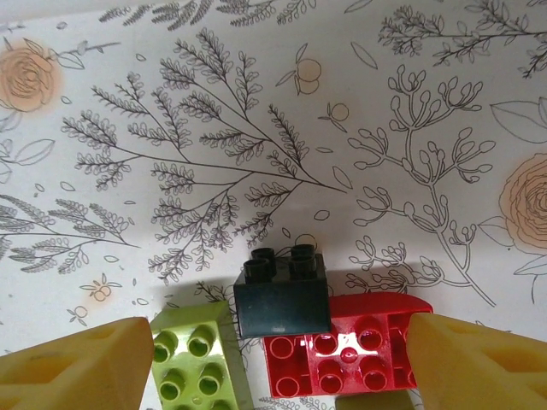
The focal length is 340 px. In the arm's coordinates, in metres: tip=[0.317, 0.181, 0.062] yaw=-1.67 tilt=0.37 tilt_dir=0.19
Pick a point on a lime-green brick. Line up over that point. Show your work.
Lime-green brick: pixel (198, 371)
Going straight down, the gripper lands at: (286, 304)
Offset right in the image ≈ -0.036 m
Offset up in the image ≈ -0.033 m
Image right, in the arm's axes = (cos(yaw), sin(yaw)) = (cos(-1.67), sin(-1.67)) = (-0.099, -0.995)
Image up, in the arm's axes = (-sin(yaw), cos(yaw)) = (0.995, -0.099)
Move = offset right × image right + offset up × image up = -0.036 × (-0.099, -0.995) + (-0.033) × (0.995, -0.099) = (-0.029, 0.039) m
Goal = tip + move = (0.317, 0.181) + (-0.029, 0.039) = (0.288, 0.220) m
Distance to move = √((-0.029)² + 0.039²) = 0.049 m
Lined up to begin with (within 0.02 m)? 0.049 ≥ 0.02, so no
